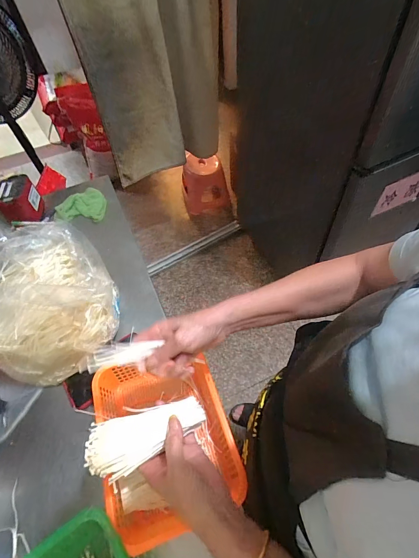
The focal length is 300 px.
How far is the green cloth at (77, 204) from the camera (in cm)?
89.6
